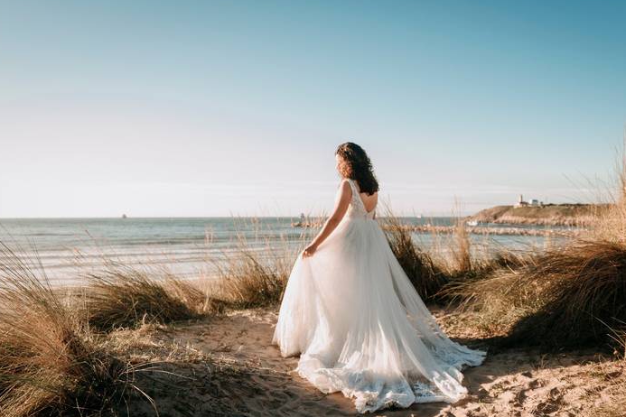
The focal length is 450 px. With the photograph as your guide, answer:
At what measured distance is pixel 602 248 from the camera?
432 cm

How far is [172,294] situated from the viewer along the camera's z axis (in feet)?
21.9

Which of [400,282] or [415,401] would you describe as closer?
[415,401]

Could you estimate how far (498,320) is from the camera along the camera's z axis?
508 centimetres

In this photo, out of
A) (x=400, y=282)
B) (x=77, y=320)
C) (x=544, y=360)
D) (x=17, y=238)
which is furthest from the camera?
(x=17, y=238)

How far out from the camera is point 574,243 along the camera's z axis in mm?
4903

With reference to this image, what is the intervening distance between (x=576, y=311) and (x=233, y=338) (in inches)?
146

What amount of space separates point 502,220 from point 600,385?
86.4 feet

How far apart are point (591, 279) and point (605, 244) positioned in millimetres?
523

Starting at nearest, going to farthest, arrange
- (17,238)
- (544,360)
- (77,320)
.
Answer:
(77,320), (544,360), (17,238)

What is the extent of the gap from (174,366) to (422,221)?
218 inches

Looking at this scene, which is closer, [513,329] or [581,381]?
[581,381]

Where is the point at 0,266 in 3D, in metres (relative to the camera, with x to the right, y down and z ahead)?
(-2.02, 0.39, 3.08)

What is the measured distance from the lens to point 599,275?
413cm

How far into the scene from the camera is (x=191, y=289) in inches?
273

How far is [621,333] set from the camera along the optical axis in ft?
12.3

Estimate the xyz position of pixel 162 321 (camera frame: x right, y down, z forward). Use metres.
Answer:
(-1.88, 1.44, 5.75)

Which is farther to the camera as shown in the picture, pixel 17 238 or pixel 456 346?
pixel 17 238

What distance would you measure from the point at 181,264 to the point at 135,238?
47.4 ft

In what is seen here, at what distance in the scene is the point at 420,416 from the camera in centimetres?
328

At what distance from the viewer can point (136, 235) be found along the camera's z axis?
101 ft

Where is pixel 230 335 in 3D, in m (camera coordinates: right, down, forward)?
(-0.98, 1.53, 5.41)

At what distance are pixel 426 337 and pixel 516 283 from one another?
127 cm
